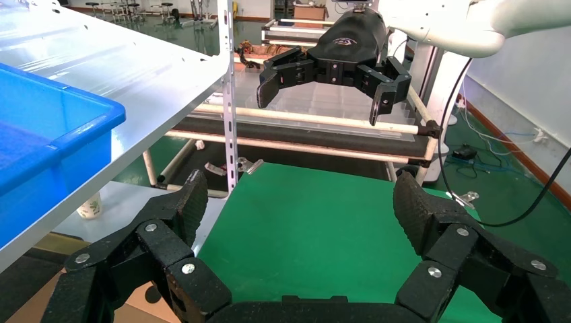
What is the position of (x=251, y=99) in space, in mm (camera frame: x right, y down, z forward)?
(-140, -266, 1187)

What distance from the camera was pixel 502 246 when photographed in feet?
0.327

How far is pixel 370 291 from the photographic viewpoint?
1.667 ft

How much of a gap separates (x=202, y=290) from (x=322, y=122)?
3.091 feet

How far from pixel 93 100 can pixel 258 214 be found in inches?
16.75

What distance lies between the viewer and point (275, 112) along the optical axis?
3.251ft

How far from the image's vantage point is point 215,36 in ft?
16.322

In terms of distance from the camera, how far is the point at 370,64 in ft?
0.989

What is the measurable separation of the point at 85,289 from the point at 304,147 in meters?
0.947

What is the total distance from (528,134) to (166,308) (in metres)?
3.306

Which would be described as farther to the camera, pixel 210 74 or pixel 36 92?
pixel 210 74

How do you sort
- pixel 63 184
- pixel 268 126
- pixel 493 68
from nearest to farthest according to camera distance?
pixel 63 184, pixel 268 126, pixel 493 68

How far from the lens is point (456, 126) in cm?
325.1

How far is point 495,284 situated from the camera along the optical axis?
3.88 inches

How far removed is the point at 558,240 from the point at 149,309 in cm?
247.2

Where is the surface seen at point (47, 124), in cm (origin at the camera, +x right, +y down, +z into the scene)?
(-25.6, -4.4, 31.2)

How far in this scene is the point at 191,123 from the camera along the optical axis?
1.051m

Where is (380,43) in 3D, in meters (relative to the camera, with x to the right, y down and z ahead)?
(0.105, -0.136, 0.326)

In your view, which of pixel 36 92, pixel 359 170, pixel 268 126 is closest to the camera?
pixel 36 92

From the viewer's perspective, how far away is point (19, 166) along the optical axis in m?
0.206

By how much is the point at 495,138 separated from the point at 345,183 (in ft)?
9.675

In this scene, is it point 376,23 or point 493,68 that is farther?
point 493,68

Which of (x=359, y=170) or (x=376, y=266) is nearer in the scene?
(x=376, y=266)
